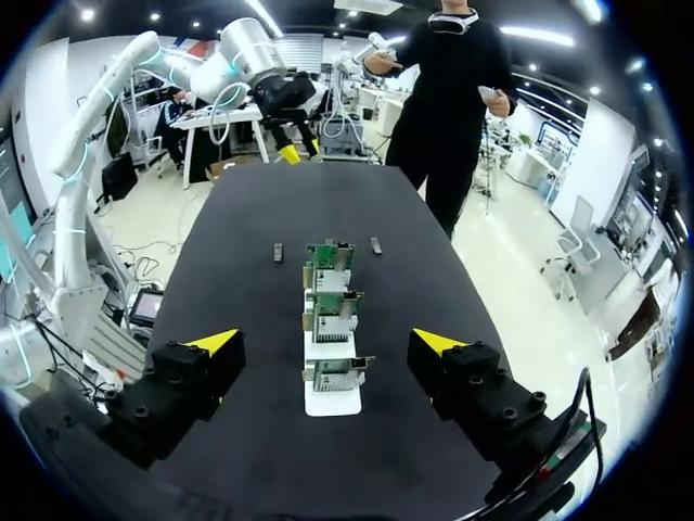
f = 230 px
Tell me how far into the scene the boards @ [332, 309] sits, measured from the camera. 25.9 cm.
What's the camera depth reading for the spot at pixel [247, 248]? 48.9 cm.
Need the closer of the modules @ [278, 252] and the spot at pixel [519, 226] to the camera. The modules @ [278, 252].
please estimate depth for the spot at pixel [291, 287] 42.4 cm.
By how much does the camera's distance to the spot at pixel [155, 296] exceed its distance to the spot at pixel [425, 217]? 16.9 cm.
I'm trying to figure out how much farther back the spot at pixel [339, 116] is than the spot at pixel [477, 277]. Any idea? 73.6 cm.
